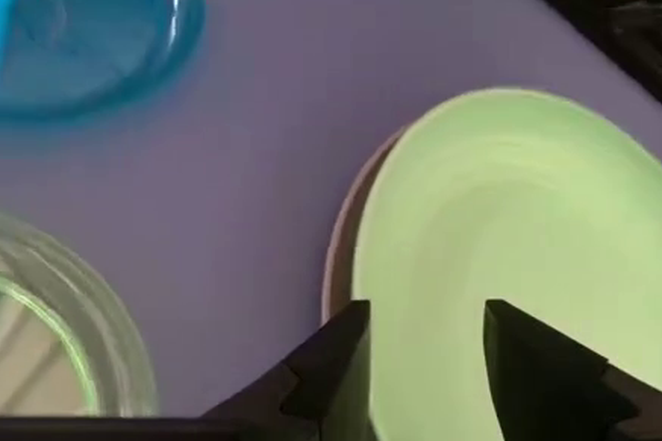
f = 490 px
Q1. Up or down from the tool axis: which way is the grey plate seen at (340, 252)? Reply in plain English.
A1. To aim directly at the grey plate seen at (340, 252), the end effector must shift, in its own frame, down.

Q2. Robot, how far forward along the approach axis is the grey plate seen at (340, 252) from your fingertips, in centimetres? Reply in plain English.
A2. Projected onto the approach axis, the distance from the fingertips to the grey plate seen at (340, 252) comes to 9.4 centimetres.

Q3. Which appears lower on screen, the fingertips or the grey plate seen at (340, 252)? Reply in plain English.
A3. In the picture, the fingertips appear lower than the grey plate seen at (340, 252).

